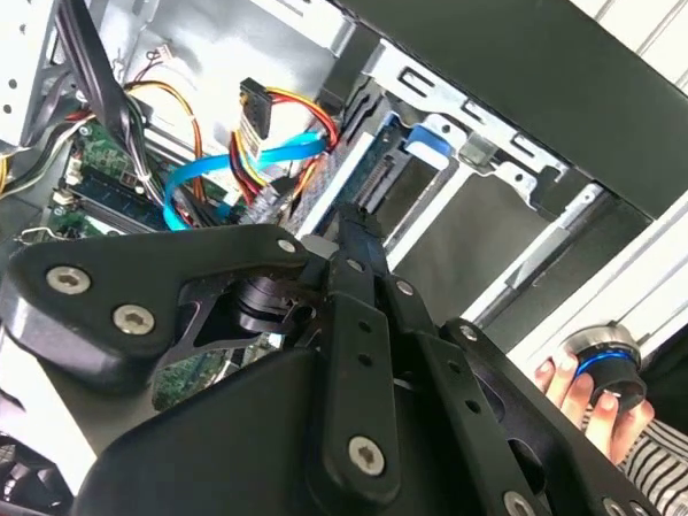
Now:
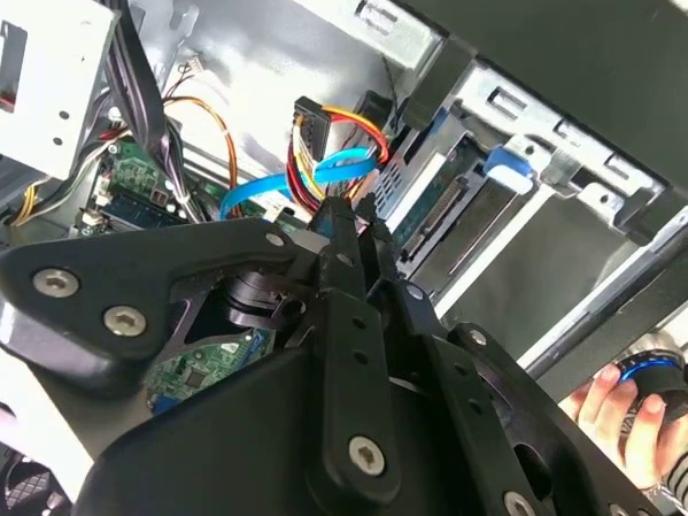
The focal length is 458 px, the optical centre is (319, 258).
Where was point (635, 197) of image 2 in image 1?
[543, 175]
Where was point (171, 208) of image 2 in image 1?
[140, 190]
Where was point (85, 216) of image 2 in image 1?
[56, 195]
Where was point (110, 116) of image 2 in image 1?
[78, 97]
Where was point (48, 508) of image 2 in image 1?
[13, 479]
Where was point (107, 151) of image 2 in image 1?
[78, 132]
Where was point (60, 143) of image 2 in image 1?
[9, 110]
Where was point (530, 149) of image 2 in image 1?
[446, 128]
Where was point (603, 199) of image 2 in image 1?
[518, 178]
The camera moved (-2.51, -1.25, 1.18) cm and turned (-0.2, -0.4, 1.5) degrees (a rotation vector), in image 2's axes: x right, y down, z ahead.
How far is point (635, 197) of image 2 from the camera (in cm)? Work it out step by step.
In image 1: (543, 175)
Lens distortion: small
Corrected for the turn = (543, 175) rotated by (0.2, 0.4, -1.5) degrees = (545, 167)
Disparity in x = 545 - 635 = -90 px
Pixels from centre = 545 - 319 = 226 px
Depth = (focal length × move right - pixels from centre × move ahead) / disparity = (458 × (-2.51) - 226 × 1.18) / (-90) = (-1149.58 - 266.68) / (-90) = -1416.26 / (-90) = 15.7 cm
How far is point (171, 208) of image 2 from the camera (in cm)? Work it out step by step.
In image 1: (140, 190)
Lens distortion: small
Corrected for the turn = (140, 190) rotated by (0.2, 0.4, -1.5) degrees = (142, 193)
Disparity in x = 142 - 171 = -29 px
Pixels from centre = 142 - 319 = -177 px
Depth = (focal length × move right - pixels from centre × move ahead) / disparity = (458 × (-2.51) - (-177) × 1.18) / (-29) = (-1149.58 - (-208.86)) / (-29) = -940.72 / (-29) = 32.4 cm
